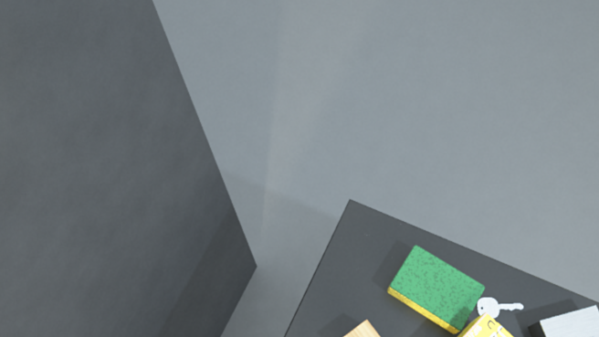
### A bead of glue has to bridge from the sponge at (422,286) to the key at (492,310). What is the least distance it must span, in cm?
0.4 cm

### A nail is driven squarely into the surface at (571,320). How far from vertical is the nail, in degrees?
0 degrees

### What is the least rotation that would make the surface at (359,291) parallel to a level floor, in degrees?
0 degrees

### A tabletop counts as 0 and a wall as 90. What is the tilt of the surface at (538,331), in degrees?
89 degrees

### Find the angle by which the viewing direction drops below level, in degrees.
63 degrees

